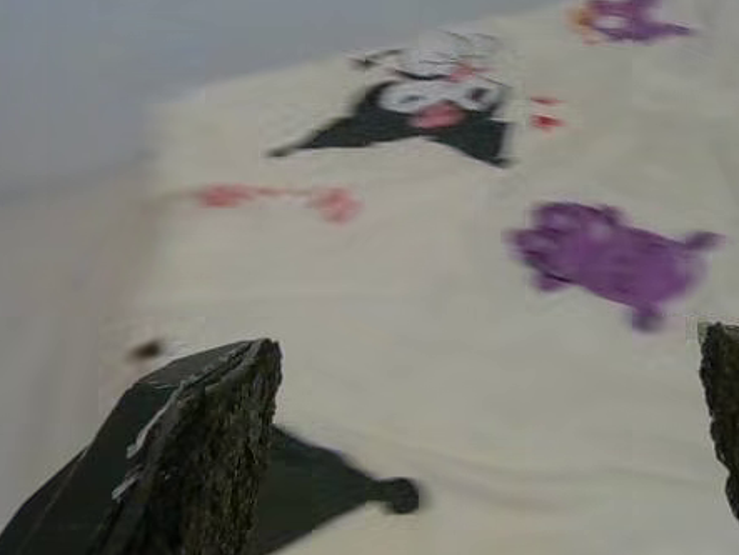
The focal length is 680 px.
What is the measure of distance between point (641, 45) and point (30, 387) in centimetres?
58.3

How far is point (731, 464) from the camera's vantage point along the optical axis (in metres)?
0.094

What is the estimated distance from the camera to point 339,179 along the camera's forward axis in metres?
0.523

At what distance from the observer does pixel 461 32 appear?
0.716 metres

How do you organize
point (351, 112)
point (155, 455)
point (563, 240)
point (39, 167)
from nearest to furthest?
point (155, 455)
point (563, 240)
point (351, 112)
point (39, 167)

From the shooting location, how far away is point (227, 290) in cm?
42.7

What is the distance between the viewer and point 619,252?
1.240ft

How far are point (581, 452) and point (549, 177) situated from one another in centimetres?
23.8

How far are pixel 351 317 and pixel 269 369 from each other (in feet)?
0.883

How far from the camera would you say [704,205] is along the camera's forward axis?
1.320 feet

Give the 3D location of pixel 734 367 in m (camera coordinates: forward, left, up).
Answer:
(0.093, -0.051, -0.013)

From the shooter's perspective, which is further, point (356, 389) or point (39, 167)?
point (39, 167)

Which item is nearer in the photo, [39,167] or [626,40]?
[626,40]

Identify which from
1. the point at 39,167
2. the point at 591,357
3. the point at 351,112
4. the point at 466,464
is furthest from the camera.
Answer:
the point at 39,167

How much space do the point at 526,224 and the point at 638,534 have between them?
21.8 cm

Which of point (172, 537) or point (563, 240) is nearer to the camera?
point (172, 537)

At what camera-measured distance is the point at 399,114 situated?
23.78 inches

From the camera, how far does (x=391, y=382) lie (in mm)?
328

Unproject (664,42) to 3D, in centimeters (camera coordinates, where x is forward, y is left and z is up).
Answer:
(61.9, -27.2, 21.7)

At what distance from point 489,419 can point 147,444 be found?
0.244m

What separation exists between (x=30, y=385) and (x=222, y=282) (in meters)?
0.172

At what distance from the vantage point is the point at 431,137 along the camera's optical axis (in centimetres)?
55.4

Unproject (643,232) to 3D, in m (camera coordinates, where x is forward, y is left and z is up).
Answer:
(0.389, -0.159, 0.026)
